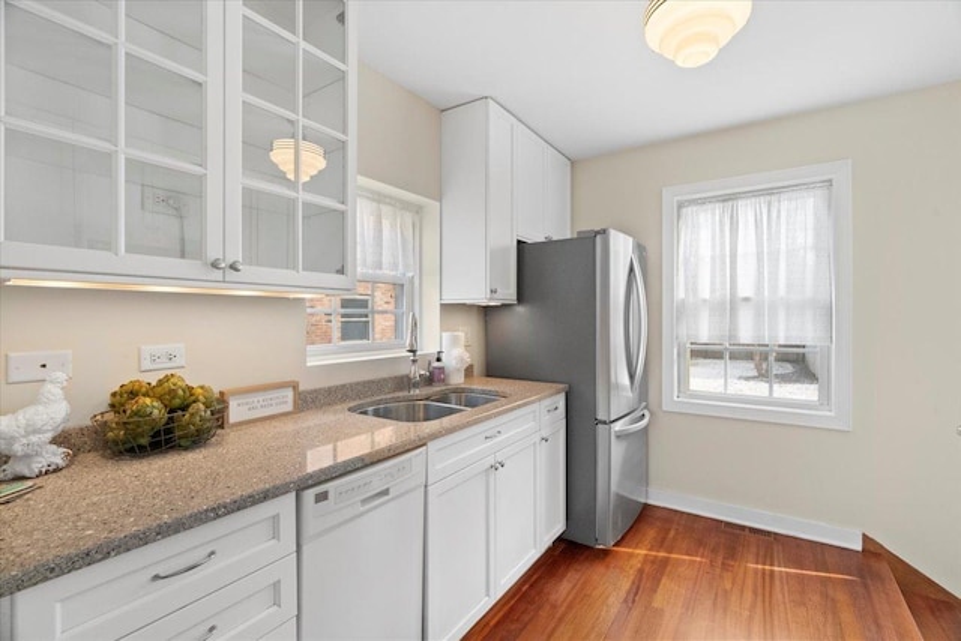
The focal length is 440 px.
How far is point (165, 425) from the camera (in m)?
1.260
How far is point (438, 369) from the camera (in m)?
2.545
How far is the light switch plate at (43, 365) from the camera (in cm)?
119.2
